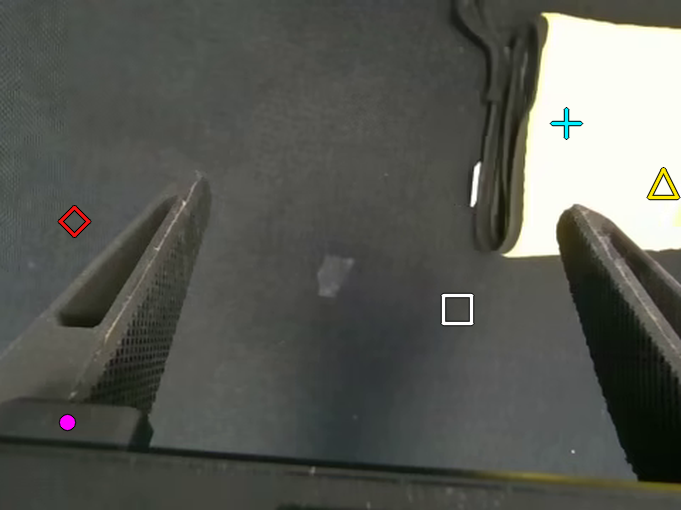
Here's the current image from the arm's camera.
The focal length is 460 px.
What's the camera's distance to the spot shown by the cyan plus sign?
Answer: 11.3 inches
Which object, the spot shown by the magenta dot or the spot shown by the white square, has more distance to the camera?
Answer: The spot shown by the white square
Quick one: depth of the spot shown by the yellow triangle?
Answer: 12.5 inches
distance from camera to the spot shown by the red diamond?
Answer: 9.2 inches
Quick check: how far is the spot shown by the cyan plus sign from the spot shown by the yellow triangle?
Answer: 3.7 inches
